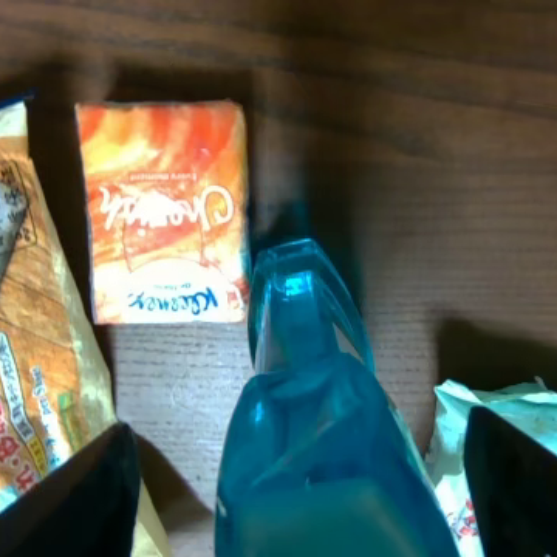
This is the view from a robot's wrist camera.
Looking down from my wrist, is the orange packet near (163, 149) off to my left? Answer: yes
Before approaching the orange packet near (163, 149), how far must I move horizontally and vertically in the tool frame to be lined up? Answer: 0.039 metres left; 0.043 metres up
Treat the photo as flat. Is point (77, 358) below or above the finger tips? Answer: above
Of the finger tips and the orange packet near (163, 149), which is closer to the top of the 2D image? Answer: the orange packet near (163, 149)
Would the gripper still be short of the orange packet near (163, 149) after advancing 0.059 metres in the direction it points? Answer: yes
